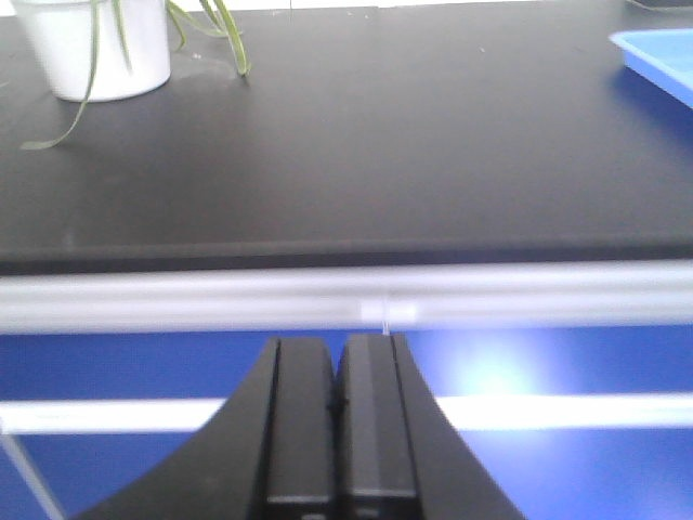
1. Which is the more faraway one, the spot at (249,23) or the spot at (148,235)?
The spot at (249,23).
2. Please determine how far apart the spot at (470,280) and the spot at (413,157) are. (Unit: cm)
Somewhere around 12.4 cm.
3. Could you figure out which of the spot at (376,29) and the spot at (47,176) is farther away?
It would be the spot at (376,29).
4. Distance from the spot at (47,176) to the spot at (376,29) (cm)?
Around 54.3 cm, point to point.
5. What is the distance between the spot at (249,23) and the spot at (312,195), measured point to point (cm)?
About 56.4 cm apart.
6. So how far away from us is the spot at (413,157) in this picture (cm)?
It's roughly 47.0 cm from the lens.
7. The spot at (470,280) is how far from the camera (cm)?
41.0 cm or so.
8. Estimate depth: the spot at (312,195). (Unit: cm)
I'd say 42.4 cm.
